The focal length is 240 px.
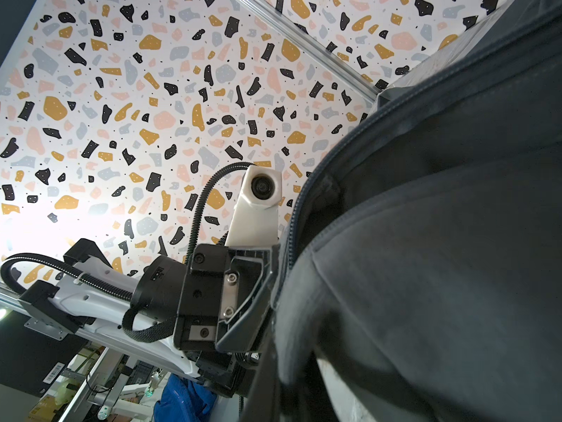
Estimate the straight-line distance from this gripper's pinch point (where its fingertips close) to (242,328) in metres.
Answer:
0.048

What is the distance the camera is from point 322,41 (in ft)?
2.317

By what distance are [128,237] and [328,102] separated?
745 mm

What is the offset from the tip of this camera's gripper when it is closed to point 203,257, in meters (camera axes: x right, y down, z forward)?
(-0.060, -0.017, 0.083)

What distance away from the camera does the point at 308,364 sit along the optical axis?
0.245 feet

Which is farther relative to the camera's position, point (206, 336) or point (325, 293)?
point (206, 336)

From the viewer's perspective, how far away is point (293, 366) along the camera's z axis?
0.071 meters

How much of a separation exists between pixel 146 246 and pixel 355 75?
825 millimetres

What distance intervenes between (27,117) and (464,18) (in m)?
1.101

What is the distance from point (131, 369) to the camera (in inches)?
33.25

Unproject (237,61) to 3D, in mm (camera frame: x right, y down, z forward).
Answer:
(-134, -432, 733)

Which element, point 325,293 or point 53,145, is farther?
point 53,145

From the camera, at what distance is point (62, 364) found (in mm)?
744

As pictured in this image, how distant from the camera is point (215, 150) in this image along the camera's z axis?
0.749 m

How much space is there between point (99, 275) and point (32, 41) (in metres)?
0.777

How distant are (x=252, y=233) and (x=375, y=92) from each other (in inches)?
29.64

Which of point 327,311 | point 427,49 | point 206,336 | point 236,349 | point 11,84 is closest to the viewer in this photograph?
point 327,311

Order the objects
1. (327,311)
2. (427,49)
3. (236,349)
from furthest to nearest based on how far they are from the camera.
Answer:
(427,49), (236,349), (327,311)

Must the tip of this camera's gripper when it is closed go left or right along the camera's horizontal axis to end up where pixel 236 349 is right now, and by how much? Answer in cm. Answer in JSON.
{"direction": "left", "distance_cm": 2.9}

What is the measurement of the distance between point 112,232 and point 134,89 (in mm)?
404

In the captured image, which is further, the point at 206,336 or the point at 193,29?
the point at 193,29

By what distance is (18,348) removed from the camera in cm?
69.0

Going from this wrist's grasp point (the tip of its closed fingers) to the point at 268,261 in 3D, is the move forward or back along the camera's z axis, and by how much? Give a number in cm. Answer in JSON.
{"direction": "forward", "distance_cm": 3.2}

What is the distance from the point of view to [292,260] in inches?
3.68

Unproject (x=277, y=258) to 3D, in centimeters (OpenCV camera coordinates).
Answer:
(-0.1, 2.1, 11.1)

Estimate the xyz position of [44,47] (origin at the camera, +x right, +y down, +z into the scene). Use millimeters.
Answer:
(-658, -427, 676)

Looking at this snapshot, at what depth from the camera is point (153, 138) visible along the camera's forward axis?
727 millimetres
